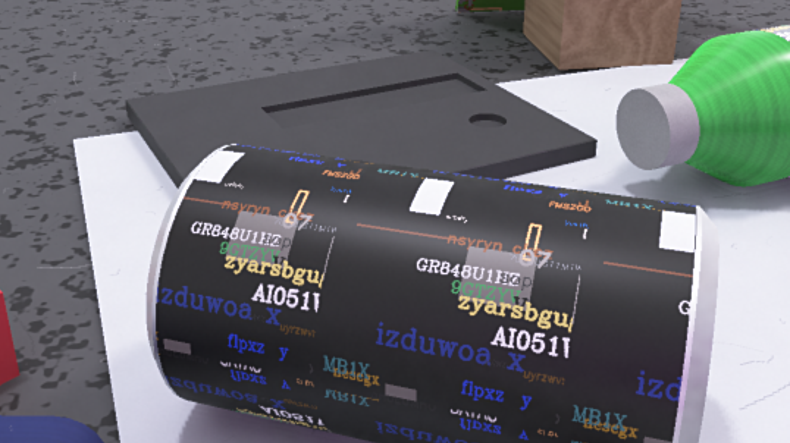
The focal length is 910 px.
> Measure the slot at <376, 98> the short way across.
2.7 cm
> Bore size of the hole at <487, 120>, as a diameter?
1.6 cm
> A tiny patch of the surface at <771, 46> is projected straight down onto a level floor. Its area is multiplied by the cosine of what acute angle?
16 degrees
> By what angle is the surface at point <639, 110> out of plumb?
0 degrees
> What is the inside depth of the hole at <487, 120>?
0.3 cm
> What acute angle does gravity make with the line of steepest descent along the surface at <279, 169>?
87 degrees
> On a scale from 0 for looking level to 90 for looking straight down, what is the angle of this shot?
29 degrees
